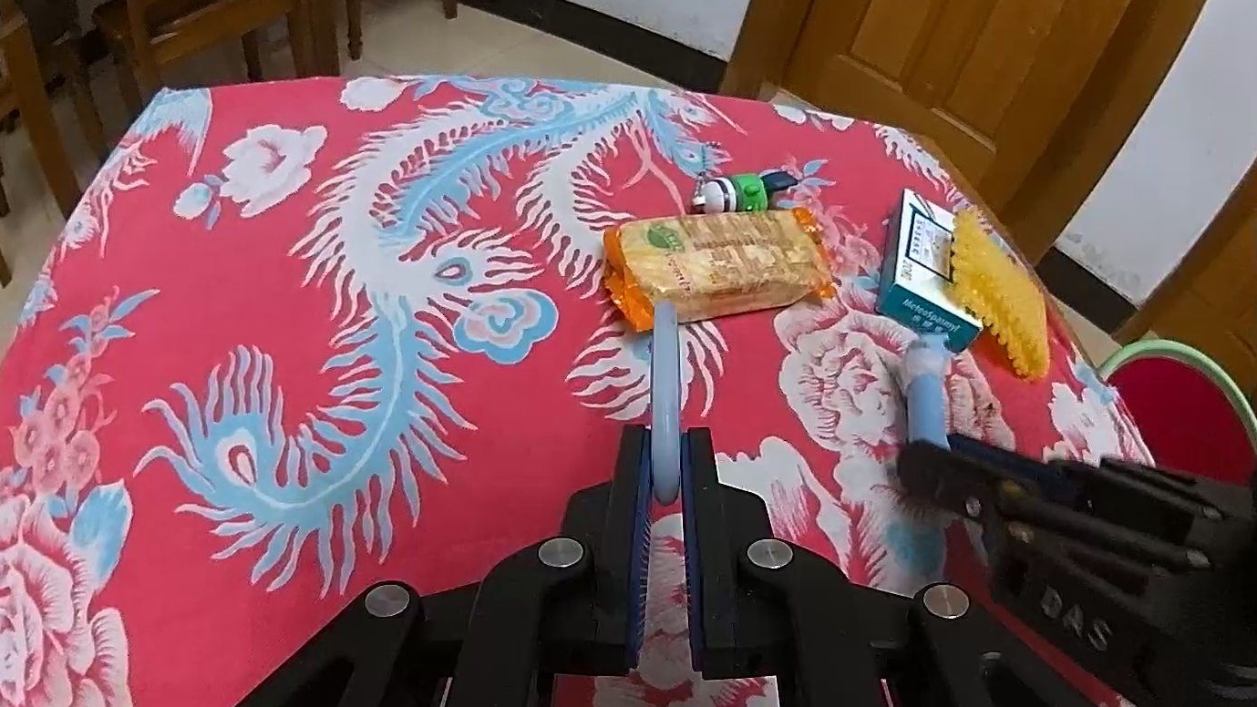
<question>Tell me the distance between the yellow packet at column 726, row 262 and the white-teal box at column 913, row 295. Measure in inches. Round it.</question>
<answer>Straight line: 4 in.</answer>
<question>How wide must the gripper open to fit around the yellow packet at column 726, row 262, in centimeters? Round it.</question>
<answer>Something like 4 cm.</answer>
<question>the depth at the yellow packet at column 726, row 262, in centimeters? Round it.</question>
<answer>Roughly 21 cm.</answer>
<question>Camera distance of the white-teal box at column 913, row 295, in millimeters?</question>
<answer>Roughly 234 mm from the viewpoint.</answer>
